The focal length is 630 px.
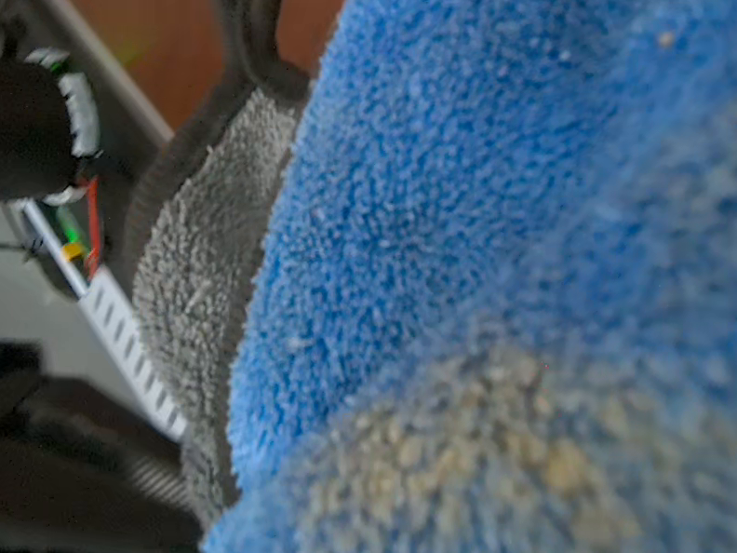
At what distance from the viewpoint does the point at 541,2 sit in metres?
0.084

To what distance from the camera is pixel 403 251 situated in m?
0.079

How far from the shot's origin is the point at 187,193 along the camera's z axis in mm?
109

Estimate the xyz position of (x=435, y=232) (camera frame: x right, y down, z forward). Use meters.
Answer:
(0.008, -0.005, 0.079)

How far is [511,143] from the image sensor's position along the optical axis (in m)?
0.079

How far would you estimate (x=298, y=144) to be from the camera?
8.7 centimetres

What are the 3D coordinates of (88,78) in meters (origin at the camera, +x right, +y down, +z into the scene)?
(-0.135, -0.088, 0.290)

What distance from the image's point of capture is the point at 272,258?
0.277 ft

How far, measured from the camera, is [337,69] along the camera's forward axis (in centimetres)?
8.7

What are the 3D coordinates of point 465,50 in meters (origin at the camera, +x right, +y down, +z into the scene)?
(0.012, -0.027, 0.082)

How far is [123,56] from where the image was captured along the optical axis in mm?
277

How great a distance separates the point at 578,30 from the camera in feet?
0.273
